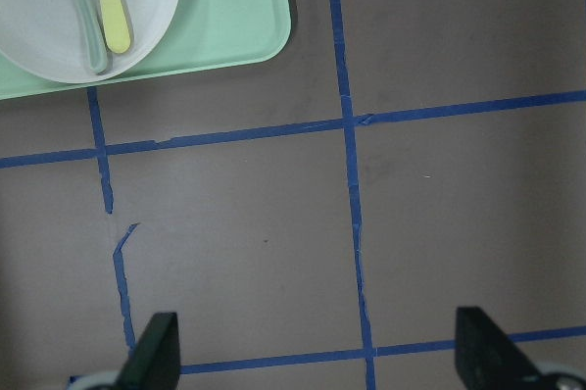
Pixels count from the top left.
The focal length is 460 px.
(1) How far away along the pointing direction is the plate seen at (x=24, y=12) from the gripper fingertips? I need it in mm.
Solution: 286 mm
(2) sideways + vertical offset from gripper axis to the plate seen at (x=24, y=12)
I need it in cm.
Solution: 25.7 cm left and 16.6 cm up
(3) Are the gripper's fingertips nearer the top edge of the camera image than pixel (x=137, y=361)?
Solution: yes
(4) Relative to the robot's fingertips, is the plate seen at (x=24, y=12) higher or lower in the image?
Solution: higher
